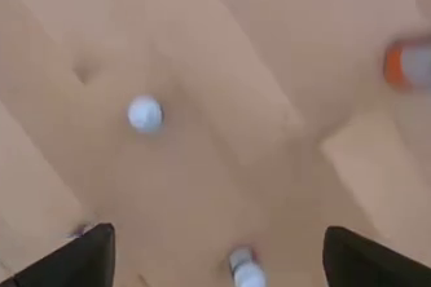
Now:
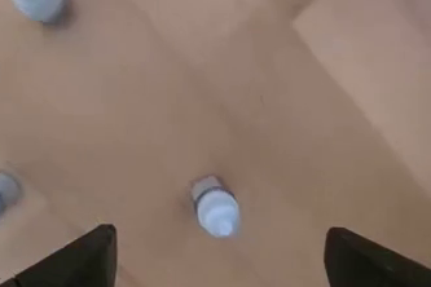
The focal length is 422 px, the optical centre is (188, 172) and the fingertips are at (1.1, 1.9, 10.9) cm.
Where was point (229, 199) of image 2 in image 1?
[259, 271]
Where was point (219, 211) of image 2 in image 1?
[252, 280]
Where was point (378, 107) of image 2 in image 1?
[380, 212]
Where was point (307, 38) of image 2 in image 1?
[331, 157]
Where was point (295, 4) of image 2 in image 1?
[323, 132]
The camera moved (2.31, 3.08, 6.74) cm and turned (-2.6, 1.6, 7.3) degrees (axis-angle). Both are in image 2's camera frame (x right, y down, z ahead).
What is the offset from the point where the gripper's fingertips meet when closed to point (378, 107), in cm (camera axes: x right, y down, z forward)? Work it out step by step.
Match in image 1: (380, 212)
Lens distortion: small
With the camera's turn undone = (380, 212) rotated by (2.6, -1.6, -7.3) degrees = (368, 169)
Disparity in y = 169 − 107 = 62 px
Pixels from centre = 169 − 172 = -3 px
Depth = (focal length × move down − pixels from centre × move ahead) ÷ disparity = (422 × 3.08 − (-3) × 6.74) ÷ 62 = (1299.76 − (-20.22)) ÷ 62 = 1319.98 ÷ 62 = 21.3 cm
Right of the camera = (x − centre x) × depth ÷ focal length = (378 − 188) × 21.3 ÷ 422 = 9.6 cm
Down from the camera = (y − centre y) × depth ÷ focal length = (107 − 172) × 21.3 ÷ 422 = -3.3 cm
From the fingertips = (right, down, depth) − fingertips = (9.6, -3.3, 21.3) − (1.1, 1.9, 10.9) = (8.5, -5.2, 10.4) cm
If I closed now, would that point be between the fingertips? no
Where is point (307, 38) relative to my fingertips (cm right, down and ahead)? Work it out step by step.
Match in image 1: (331, 157)
Lens distortion: small
With the camera's turn undone = (331, 157) rotated by (2.6, -1.6, -7.3) degrees = (314, 121)
Disparity in y = 121 − 38 = 83 px
Pixels from centre = 121 − 172 = -51 px
Depth = (focal length × move down − pixels from centre × move ahead) ÷ disparity = (422 × 3.08 − (-51) × 6.74) ÷ 83 = (1299.76 − (-343.74)) ÷ 83 = 1643.5 ÷ 83 = 19.8 cm
Right of the camera = (x − centre x) × depth ÷ focal length = (307 − 188) × 19.8 ÷ 422 = 5.6 cm
Down from the camera = (y − centre y) × depth ÷ focal length = (38 − 172) × 19.8 ÷ 422 = -6.3 cm
From the fingertips = (right, down, depth) − fingertips = (5.6, -6.3, 19.8) − (1.1, 1.9, 10.9) = (4.5, -8.2, 8.9) cm
If I closed now, would that point be between the fingertips? no
